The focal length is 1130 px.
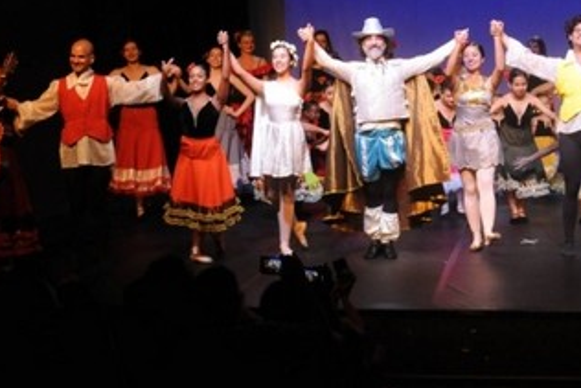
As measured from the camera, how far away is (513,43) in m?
7.31

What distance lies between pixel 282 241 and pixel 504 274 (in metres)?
1.55

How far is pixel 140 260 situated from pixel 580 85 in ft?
10.3

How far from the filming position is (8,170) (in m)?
7.24

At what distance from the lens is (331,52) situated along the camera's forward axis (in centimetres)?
968

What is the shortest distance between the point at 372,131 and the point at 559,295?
1742 millimetres

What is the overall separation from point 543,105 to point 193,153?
2638 mm

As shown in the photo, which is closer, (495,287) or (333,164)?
(495,287)

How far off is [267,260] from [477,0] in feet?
24.9

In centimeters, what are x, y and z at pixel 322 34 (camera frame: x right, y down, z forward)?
(26, -132, 930)

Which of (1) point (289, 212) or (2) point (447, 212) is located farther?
(2) point (447, 212)

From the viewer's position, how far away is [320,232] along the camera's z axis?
8414mm

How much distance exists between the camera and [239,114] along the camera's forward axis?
8.78 m

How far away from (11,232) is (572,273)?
3492mm

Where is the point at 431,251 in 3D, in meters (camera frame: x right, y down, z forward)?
(0.94, 0.38, 7.60)

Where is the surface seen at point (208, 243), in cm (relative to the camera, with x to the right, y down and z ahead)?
(-58, 35, 814)

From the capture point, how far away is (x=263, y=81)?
743cm

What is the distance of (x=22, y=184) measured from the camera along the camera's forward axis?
7343mm

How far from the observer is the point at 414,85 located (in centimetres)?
750

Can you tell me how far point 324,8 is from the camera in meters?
11.4
